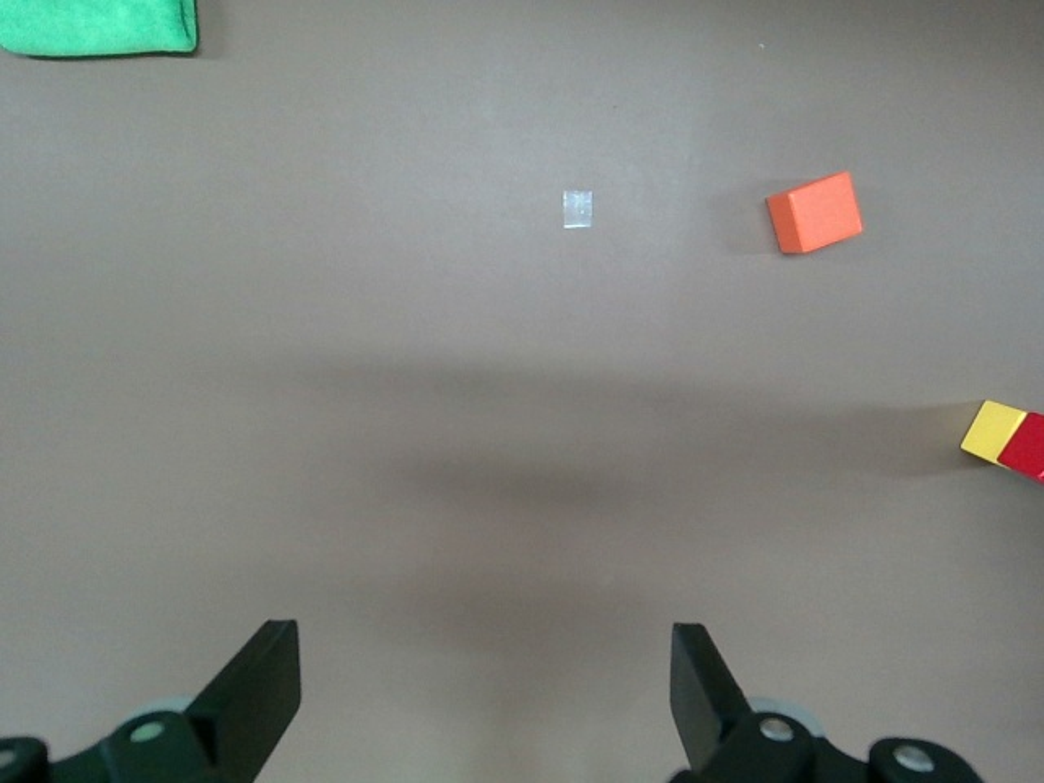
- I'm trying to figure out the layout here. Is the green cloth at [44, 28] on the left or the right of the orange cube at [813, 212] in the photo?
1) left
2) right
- 1
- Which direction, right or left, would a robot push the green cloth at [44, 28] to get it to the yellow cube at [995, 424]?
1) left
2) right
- 2
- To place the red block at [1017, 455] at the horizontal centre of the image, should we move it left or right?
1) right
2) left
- 2
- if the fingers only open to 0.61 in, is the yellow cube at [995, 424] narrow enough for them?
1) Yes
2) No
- 2
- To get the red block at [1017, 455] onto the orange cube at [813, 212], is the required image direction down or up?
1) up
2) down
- 1
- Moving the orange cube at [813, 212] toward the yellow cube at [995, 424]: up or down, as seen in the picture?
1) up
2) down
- 2
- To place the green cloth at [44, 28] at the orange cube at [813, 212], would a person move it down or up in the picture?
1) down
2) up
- 1
